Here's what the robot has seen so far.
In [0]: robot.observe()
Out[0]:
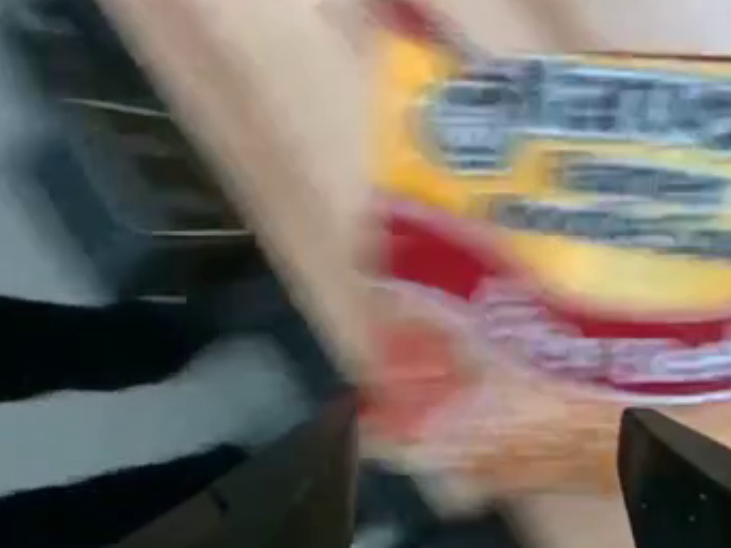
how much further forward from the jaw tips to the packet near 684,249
3.4 centimeters.
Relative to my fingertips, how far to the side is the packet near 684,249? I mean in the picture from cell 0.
3.9 centimeters to the right.
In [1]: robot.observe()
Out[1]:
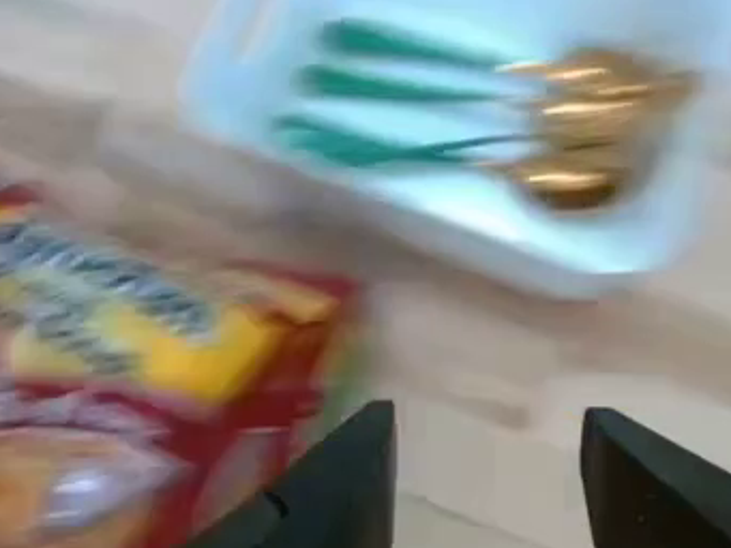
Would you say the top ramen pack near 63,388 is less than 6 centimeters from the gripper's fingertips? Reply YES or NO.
NO.
